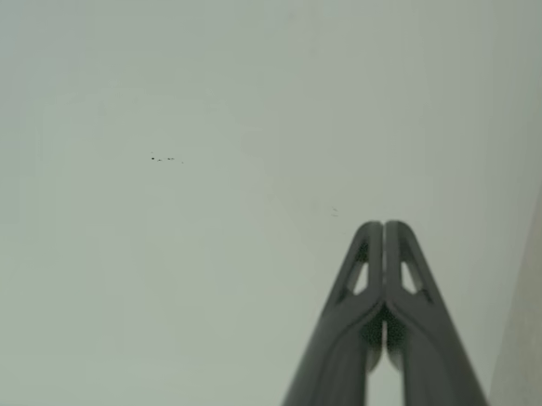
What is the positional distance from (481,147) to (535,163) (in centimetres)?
8.1

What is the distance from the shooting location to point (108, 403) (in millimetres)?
1047

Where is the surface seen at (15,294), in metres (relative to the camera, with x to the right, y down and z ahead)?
(-0.471, 0.172, 0.969)

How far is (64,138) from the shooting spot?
0.731 m

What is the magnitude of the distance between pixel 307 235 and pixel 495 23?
411mm

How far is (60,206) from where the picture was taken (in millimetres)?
811

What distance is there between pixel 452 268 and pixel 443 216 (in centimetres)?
10.8

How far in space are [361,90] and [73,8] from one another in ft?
1.182

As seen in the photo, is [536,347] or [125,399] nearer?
[536,347]

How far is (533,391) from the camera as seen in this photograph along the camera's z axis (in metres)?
0.364

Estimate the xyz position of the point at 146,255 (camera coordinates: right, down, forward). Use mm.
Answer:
(-204, 89, 829)

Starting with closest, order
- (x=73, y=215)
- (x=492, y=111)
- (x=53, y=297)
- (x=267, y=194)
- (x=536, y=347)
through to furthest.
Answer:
(x=536, y=347), (x=492, y=111), (x=267, y=194), (x=73, y=215), (x=53, y=297)

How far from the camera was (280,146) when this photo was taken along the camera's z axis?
652mm

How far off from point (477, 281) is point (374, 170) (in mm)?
278

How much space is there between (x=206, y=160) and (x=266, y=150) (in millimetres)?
92

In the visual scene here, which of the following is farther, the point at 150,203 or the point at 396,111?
the point at 150,203

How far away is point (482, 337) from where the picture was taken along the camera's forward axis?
30.85 inches

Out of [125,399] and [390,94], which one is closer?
[390,94]

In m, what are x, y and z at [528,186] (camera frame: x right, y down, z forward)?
(0.362, -0.025, 0.585)

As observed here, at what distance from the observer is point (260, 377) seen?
0.931 metres

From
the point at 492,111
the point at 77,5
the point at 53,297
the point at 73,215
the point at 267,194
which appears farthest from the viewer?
the point at 53,297

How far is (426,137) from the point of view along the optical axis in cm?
58.7

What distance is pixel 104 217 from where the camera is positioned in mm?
802
